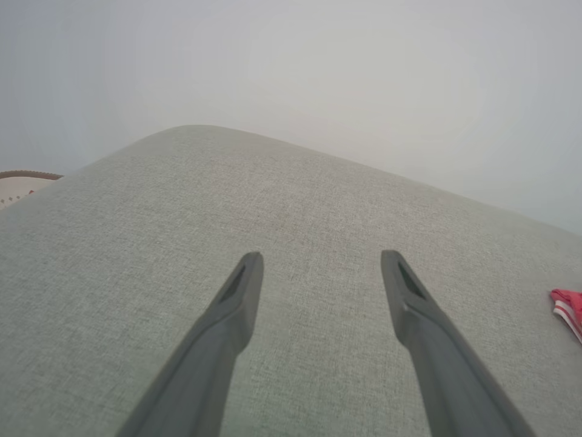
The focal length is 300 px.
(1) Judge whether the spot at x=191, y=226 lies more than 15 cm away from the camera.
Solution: yes
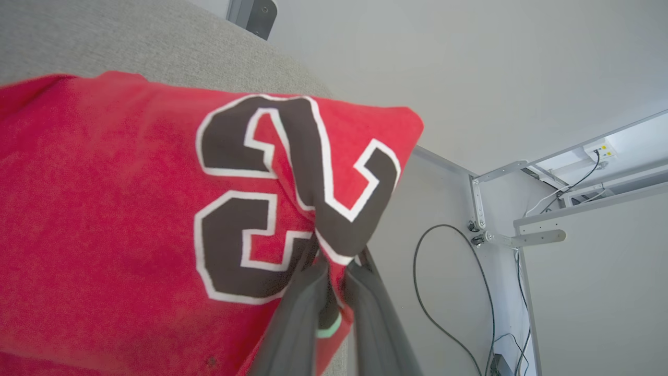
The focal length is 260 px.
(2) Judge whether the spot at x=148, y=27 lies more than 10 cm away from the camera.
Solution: yes
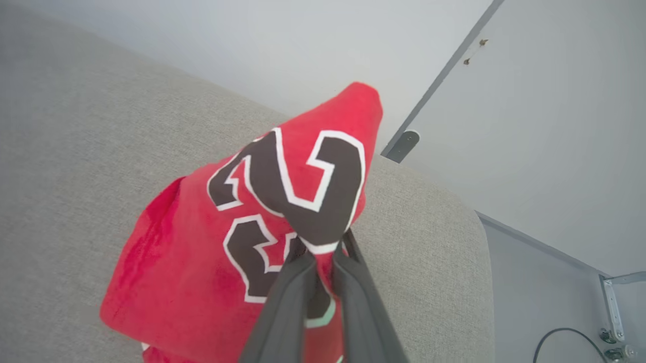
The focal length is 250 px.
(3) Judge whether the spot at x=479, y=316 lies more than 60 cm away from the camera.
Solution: no
